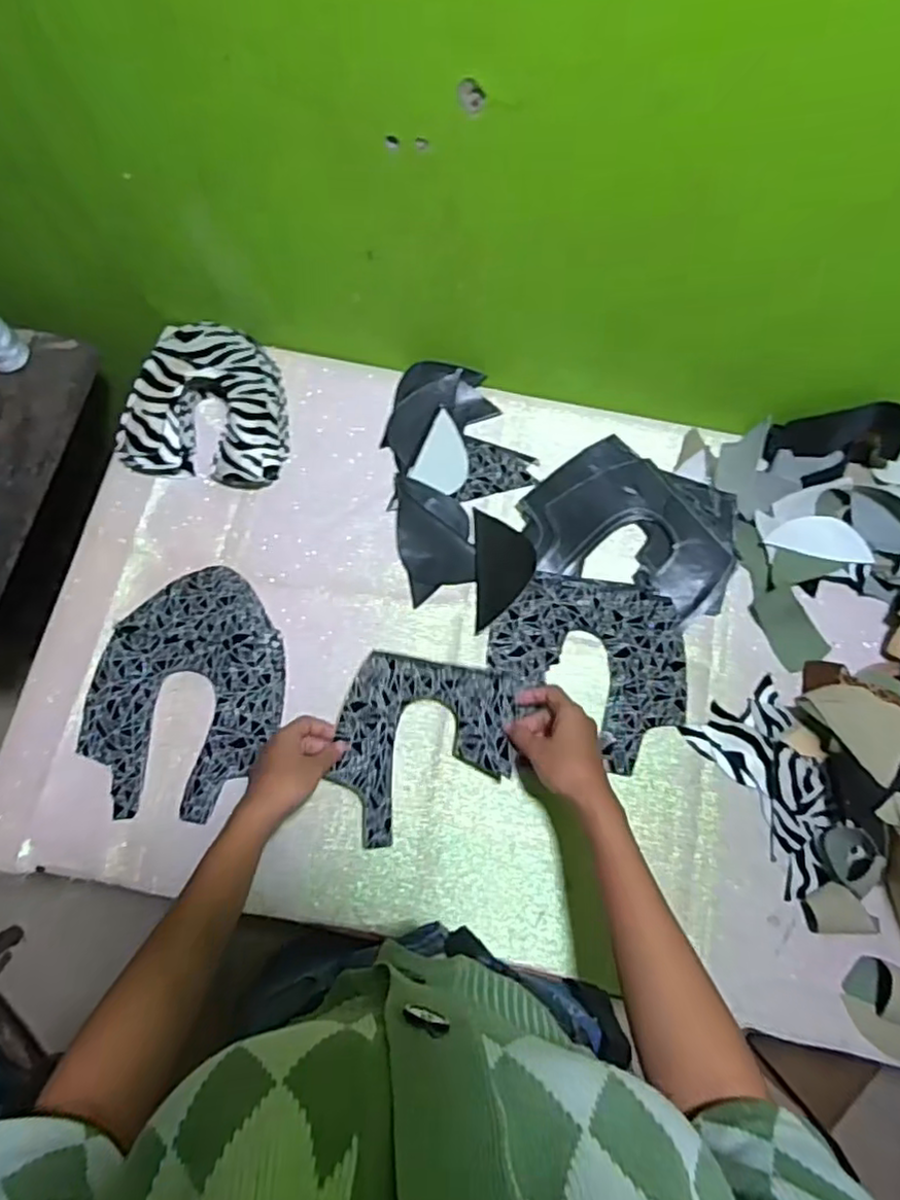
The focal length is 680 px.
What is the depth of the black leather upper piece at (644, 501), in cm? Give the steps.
Endpoints: (520, 501), (731, 576)
True size ≈ 24.0 cm
Size in pixels = √((731 - 520)² + (576 - 501)²) = 224 px
Depth = focal length · true size / size in pixels = 680 · 24.0 / 224 = 72.9 cm
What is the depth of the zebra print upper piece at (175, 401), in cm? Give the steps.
Endpoints: (118, 423), (289, 423)
True size ≈ 18.9 cm
Size in pixels = 289 - 118 = 171 px
Depth = focal length · true size / size in pixels = 680 · 18.9 / 171 = 75.2 cm
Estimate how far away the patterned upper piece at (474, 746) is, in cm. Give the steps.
Endpoints: (387, 652), (387, 847)
True size ≈ 18.7 cm
Size in pixels = 847 - 652 = 195 px
Depth = focal length · true size / size in pixels = 680 · 18.7 / 195 = 65.2 cm
